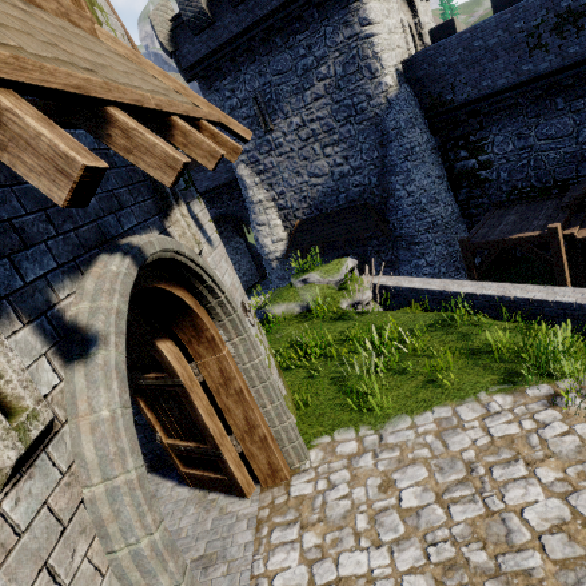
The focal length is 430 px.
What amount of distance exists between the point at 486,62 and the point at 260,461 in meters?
17.8

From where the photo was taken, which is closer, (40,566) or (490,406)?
(40,566)

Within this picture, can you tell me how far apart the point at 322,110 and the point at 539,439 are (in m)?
18.2

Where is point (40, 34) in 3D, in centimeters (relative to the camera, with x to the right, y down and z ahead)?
(-154, -158, 266)

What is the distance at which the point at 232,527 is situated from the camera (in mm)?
5596

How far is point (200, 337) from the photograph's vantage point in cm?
525

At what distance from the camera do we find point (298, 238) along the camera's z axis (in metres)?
23.3

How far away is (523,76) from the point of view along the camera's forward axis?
16.5 metres

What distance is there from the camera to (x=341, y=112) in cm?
1971

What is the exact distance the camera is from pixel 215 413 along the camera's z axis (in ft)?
19.5

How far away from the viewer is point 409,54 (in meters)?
20.1

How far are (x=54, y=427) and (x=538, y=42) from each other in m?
19.5

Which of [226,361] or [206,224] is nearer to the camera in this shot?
[226,361]

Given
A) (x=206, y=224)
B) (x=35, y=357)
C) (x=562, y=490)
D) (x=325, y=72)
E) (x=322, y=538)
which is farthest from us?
(x=325, y=72)

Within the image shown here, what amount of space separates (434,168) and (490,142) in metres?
2.60

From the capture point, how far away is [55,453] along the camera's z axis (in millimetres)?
2210

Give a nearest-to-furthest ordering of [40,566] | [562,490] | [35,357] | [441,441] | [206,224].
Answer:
[40,566]
[35,357]
[562,490]
[441,441]
[206,224]

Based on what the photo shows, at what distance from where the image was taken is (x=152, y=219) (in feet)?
14.9

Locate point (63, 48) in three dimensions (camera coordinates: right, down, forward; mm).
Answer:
(-1525, -1619, 2888)

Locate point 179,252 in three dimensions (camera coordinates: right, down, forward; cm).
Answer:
(-112, -39, 423)

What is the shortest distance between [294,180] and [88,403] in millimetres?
21151

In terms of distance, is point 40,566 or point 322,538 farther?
point 322,538

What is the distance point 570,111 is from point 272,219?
14246mm
